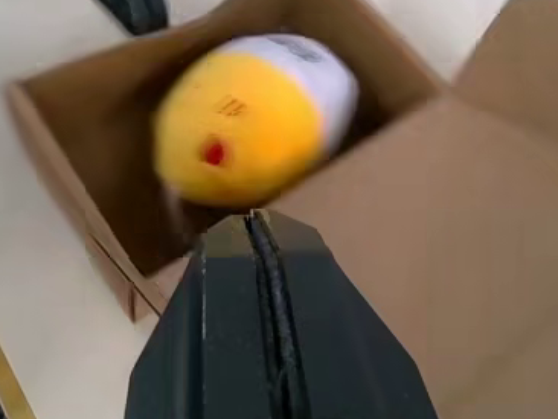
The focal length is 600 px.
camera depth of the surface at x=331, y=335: 7 centimetres
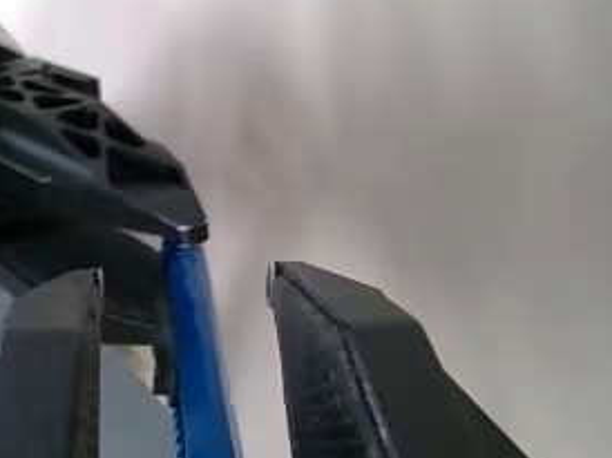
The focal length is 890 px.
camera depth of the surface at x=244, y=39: 25 centimetres
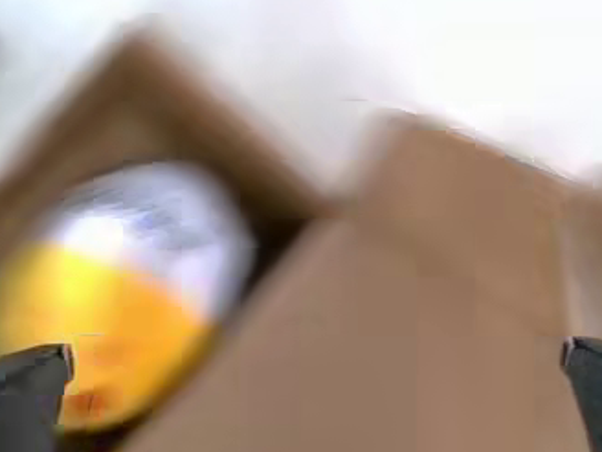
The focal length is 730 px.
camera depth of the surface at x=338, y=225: 25 centimetres
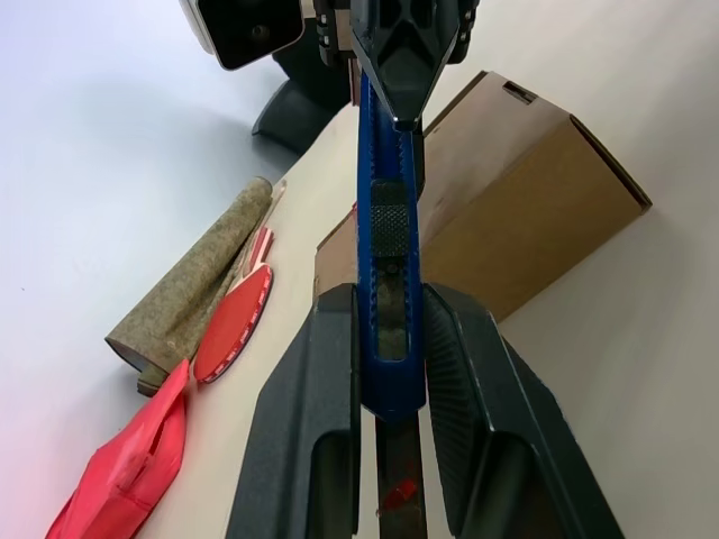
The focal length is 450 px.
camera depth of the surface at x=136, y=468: 44 centimetres
